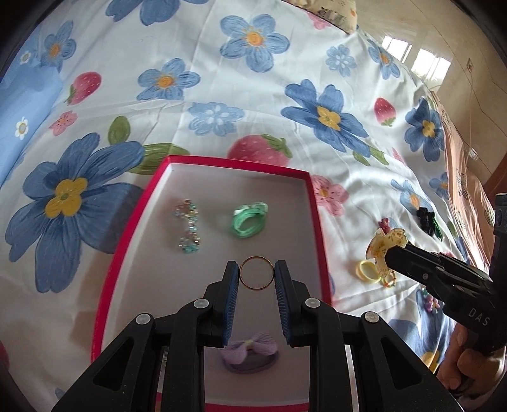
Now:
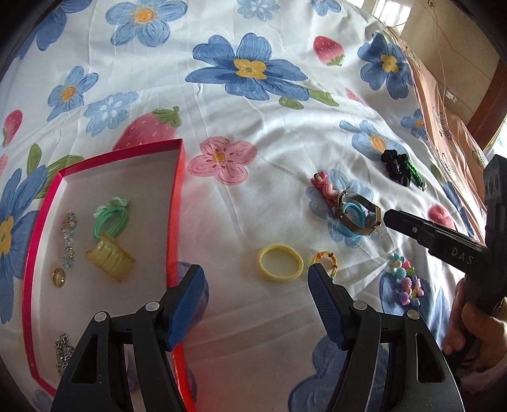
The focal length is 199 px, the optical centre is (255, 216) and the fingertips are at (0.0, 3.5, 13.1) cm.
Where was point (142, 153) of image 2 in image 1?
[269, 172]
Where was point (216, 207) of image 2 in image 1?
[330, 229]
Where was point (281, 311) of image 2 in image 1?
[371, 300]
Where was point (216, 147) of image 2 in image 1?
[320, 184]
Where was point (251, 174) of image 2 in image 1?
[345, 211]
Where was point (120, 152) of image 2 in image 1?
[246, 163]
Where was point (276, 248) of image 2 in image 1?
[366, 263]
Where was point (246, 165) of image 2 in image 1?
[342, 203]
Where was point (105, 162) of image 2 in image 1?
[228, 166]
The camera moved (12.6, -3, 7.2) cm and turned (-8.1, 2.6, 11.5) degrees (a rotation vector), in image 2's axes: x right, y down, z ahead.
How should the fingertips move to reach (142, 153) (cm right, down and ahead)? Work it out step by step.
Same point in image 1: (269, 172)
Lens distortion: too large to triangulate
Estimated depth ≈ 20.0 cm
Right of the camera ≈ -13.4 cm
Down from the camera ≈ -7.5 cm
Offset = (right, down, depth) − fingertips = (-13.4, -7.5, 20.0) − (0.0, 3.5, 13.1) = (-13.4, -11.0, 6.9) cm
Between the fingers? no
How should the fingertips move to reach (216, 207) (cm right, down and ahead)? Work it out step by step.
Same point in image 1: (330, 229)
Lens distortion: small
Corrected for the turn = (330, 229) rotated by (8.1, -2.6, -11.5) degrees = (319, 187)
Shift in x = 319 − 216 = 103 px
Pixels from centre = 319 − 255 = 64 px
Depth = (focal length × move right − pixels from centre × move ahead) / shift = (199 × 12.6 − 64 × 7.2) / 103 = (2507.4 − 460.8) / 103 = 2046.6 / 103 = 19.9 cm
Right of the camera = (x − centre x) × depth / focal length = (216 − 255) × 19.9 / 199 = -3.9 cm
Down from the camera = (y − centre y) × depth / focal length = (207 − 216) × 19.9 / 199 = -0.9 cm
Offset = (right, down, depth) − fingertips = (-3.9, -0.9, 19.9) − (0.0, 3.5, 13.1) = (-3.9, -4.4, 6.8) cm
Between the fingers? no
